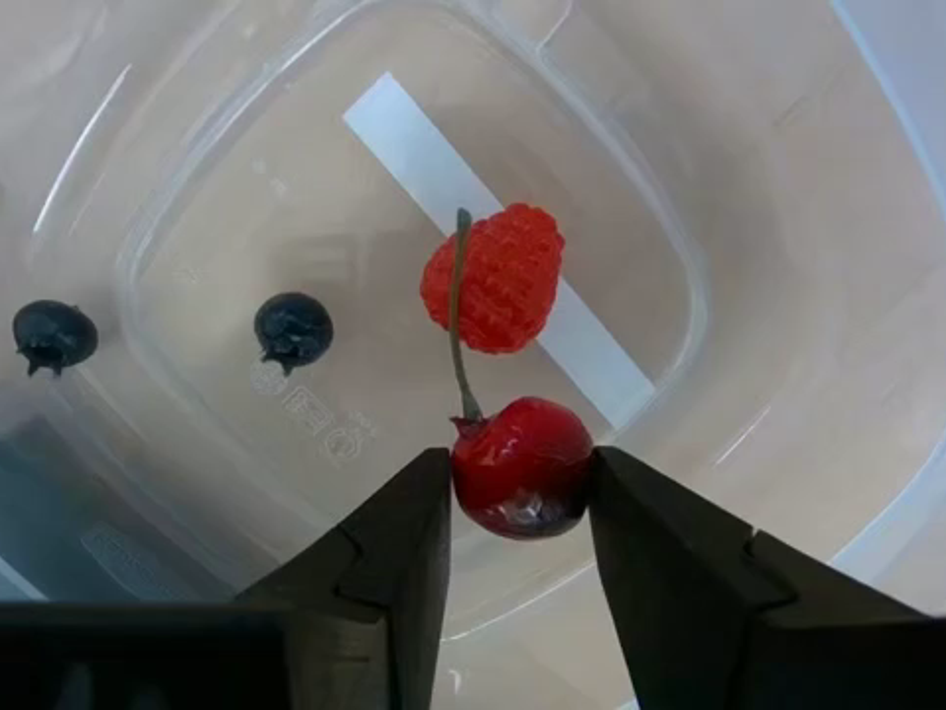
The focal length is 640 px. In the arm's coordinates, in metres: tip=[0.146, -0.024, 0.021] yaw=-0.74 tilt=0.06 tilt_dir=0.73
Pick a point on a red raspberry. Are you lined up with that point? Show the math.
Red raspberry: at (493, 277)
Going straight down, the gripper lands at: (504, 473)
Offset right in the image: about -0.001 m
Offset up in the image: about 0.033 m
Image right, in the arm's axes = (cos(yaw), sin(yaw)) = (cos(-0.74), sin(-0.74)) = (0.738, -0.674)
Image up, in the arm's axes = (-sin(yaw), cos(yaw)) = (0.674, 0.738)
Move = offset right * image right + offset up * image up = -0.001 * (0.738, -0.674) + 0.033 * (0.674, 0.738) = (0.022, 0.025) m
Target = tip + move = (0.146, -0.024) + (0.022, 0.025) = (0.168, 0.001) m
Distance to move = sqrt(0.022^2 + 0.025^2) = 0.033 m
Lined up (within 0.02 m)? 0.033 >= 0.02, so no
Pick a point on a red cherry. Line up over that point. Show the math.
Red cherry: at (523, 458)
Going straight down, the gripper lands at: (504, 473)
Offset right in the image: about 0.002 m
Offset up in the image: about 0.008 m
Image right, in the arm's axes = (cos(yaw), sin(yaw)) = (cos(-0.74), sin(-0.74)) = (0.738, -0.674)
Image up, in the arm's axes = (-sin(yaw), cos(yaw)) = (0.674, 0.738)
Move = offset right * image right + offset up * image up = 0.002 * (0.738, -0.674) + 0.008 * (0.674, 0.738) = (0.007, 0.005) m
Target = tip + move = (0.146, -0.024) + (0.007, 0.005) = (0.153, -0.019) m
Distance to move = sqrt(0.007^2 + 0.005^2) = 0.009 m
Lined up to begin with (within 0.02 m)? 0.009 < 0.02, so yes
